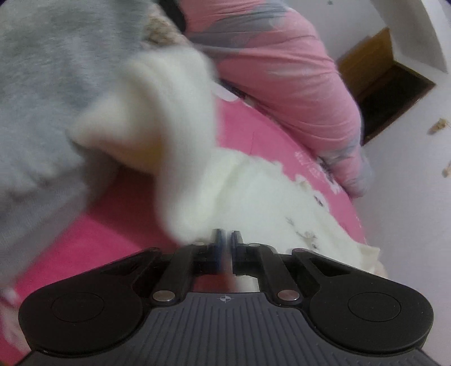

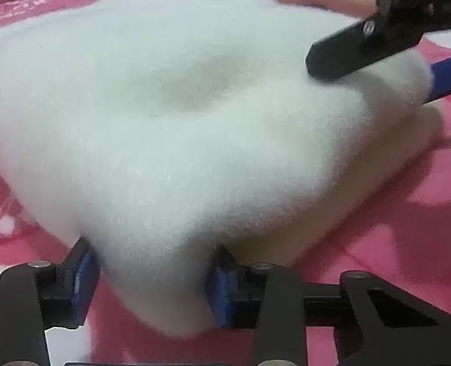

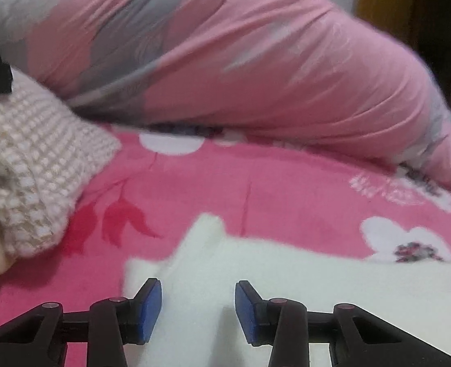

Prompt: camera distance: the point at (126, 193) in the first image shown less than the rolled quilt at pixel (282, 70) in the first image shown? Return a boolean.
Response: True

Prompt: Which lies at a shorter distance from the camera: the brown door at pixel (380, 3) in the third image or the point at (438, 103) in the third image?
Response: The point at (438, 103) in the third image

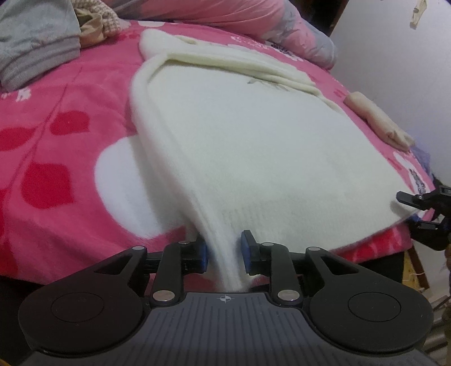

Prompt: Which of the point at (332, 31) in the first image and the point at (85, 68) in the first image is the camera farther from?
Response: The point at (332, 31) in the first image

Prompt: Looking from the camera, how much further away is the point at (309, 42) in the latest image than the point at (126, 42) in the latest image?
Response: Roughly 48.2 centimeters

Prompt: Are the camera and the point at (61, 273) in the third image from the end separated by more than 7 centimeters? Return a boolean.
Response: True

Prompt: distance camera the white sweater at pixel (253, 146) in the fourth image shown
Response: Roughly 22.1 centimeters

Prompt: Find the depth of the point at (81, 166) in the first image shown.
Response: Roughly 11.8 centimeters

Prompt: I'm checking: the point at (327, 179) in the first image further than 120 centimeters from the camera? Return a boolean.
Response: False

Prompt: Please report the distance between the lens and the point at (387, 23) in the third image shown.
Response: Roughly 185.8 centimeters

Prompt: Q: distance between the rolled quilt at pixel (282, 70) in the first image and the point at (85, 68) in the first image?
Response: Roughly 49.9 centimeters

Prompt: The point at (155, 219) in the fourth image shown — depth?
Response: Roughly 14.0 centimeters

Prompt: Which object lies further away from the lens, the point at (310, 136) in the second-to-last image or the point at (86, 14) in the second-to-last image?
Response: The point at (310, 136) in the second-to-last image

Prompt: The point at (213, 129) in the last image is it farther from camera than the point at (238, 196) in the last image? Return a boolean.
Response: True

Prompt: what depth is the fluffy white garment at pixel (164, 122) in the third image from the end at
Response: Roughly 15.4 centimeters

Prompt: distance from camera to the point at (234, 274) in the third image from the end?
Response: Roughly 11.3 centimeters

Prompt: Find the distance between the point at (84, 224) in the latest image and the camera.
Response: Roughly 11.4 centimeters

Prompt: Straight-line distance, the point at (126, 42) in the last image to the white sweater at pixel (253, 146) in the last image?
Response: Roughly 43.1 centimeters

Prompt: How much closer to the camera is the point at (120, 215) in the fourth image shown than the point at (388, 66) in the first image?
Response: 161.8 centimeters

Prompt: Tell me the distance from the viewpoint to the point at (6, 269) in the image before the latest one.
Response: Roughly 16.9 centimeters

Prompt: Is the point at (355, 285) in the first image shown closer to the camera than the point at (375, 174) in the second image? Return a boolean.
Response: True

